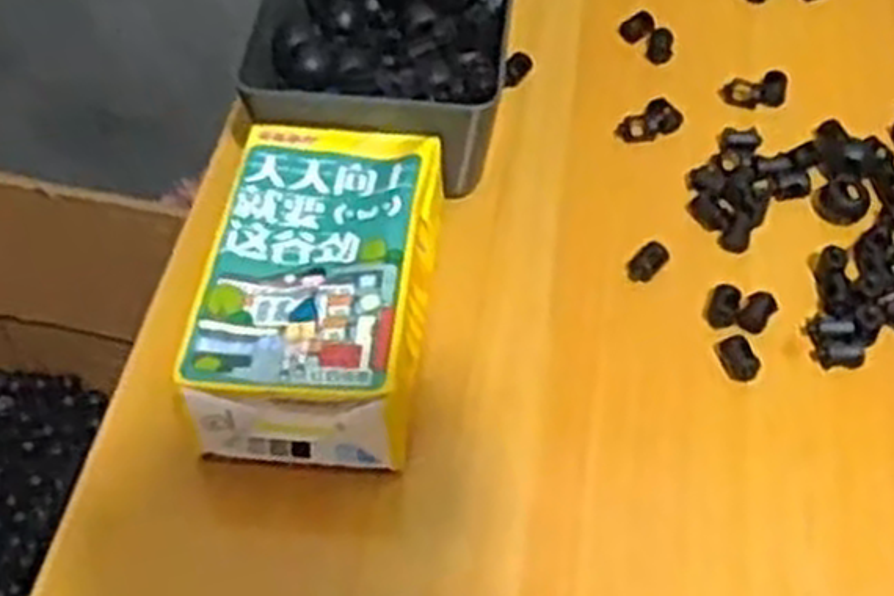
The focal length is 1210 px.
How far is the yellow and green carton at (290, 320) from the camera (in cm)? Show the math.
Edges: (331, 129), (281, 463)
Actual span ≈ 10.7 cm
Span in the image = √((331 - 281)² + (463 - 129)²) = 338 px
Distance from the camera = focal length · actual span / span in the image = 1210 · 10.7 / 338 = 38.3 cm
